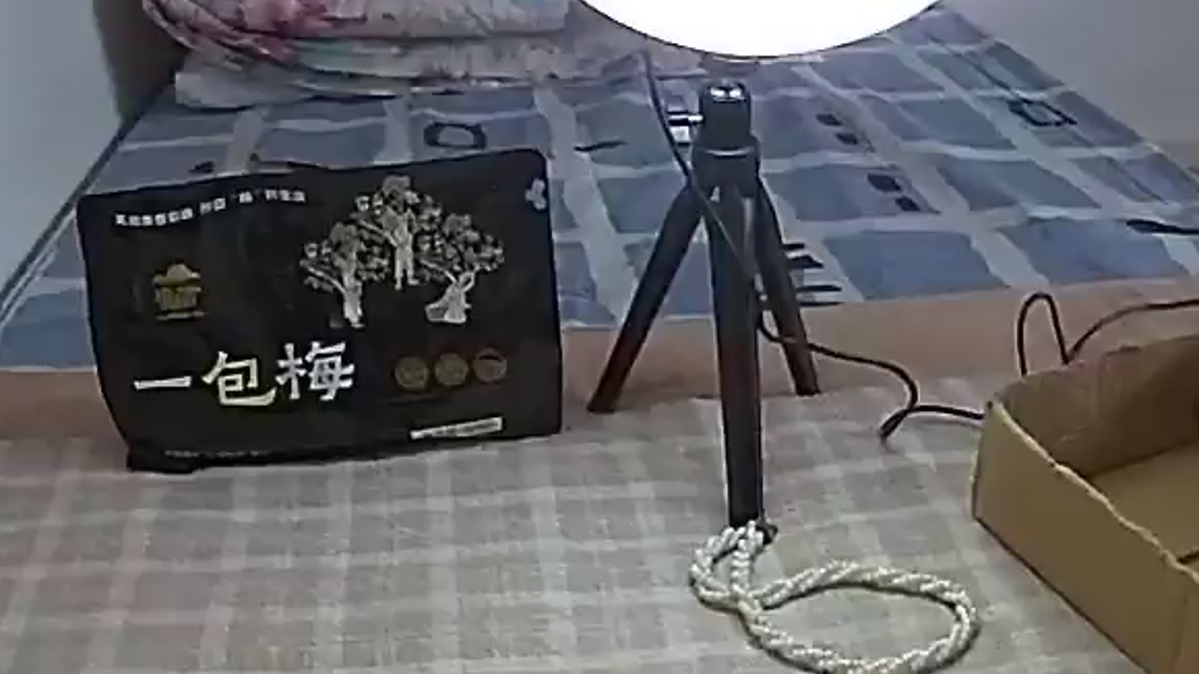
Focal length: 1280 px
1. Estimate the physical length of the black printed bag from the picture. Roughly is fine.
23 cm
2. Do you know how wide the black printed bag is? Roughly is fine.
14 cm
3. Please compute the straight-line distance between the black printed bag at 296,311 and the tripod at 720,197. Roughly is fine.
21 cm
